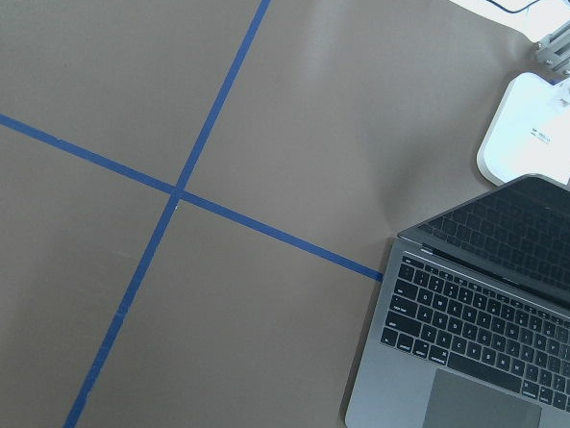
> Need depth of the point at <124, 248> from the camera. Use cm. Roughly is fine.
Somewhere near 45 cm.
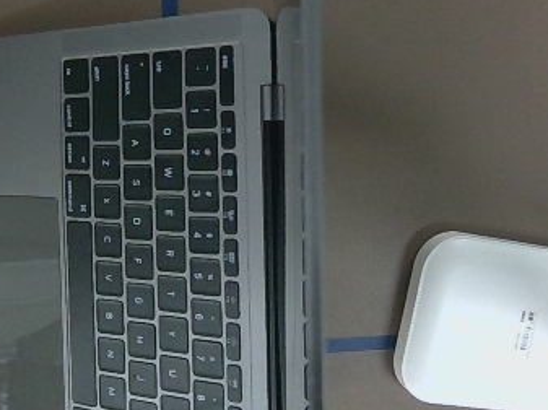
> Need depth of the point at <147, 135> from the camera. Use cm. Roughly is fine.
Somewhere near 36 cm.
